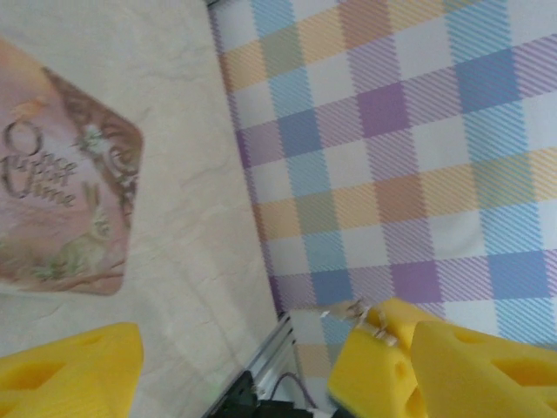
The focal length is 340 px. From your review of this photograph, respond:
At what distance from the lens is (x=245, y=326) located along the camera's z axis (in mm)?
639

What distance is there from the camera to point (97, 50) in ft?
1.433

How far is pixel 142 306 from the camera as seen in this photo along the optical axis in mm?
436

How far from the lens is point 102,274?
11.75 inches

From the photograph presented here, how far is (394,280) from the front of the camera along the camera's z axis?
2.309 feet

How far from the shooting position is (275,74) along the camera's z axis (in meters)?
0.733

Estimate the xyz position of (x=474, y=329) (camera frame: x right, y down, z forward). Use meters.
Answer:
(0.392, 0.233, 0.659)

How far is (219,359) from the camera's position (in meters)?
0.556

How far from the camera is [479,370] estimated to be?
65 mm

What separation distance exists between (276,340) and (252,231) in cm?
24.1

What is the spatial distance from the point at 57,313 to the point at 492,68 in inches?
28.44

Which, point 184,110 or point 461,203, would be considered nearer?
point 184,110

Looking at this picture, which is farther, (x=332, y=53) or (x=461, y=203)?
(x=332, y=53)

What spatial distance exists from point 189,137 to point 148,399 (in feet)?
1.290

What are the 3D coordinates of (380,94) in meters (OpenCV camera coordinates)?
(0.206, -0.222, 0.655)

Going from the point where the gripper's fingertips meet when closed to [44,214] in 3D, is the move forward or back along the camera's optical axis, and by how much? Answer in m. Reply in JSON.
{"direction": "forward", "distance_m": 0.171}

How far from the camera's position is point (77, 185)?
11.48 inches

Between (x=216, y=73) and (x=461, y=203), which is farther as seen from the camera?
(x=216, y=73)

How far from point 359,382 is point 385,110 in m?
0.619

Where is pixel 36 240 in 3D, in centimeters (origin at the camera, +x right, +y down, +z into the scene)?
(-17.9, 2.3, 25.5)

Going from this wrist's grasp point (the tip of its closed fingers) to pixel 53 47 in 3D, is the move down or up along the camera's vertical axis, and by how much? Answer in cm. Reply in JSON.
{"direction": "up", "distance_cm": 22.0}

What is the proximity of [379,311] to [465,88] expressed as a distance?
0.612 meters

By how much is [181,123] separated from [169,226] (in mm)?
181

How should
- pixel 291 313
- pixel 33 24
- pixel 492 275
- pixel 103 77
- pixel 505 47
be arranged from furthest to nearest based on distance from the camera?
1. pixel 291 313
2. pixel 492 275
3. pixel 505 47
4. pixel 103 77
5. pixel 33 24

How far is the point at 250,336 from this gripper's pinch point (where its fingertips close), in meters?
0.596

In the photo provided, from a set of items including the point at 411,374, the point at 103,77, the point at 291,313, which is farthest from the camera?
the point at 291,313

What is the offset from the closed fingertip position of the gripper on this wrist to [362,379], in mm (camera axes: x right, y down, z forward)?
(31, 26, 29)
